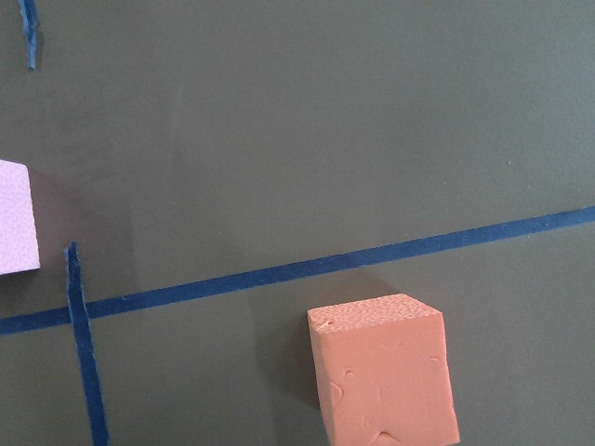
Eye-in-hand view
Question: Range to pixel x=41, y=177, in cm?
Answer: 24.7 cm

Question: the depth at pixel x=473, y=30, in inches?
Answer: 10.4 in

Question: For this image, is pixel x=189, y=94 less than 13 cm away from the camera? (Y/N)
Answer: N

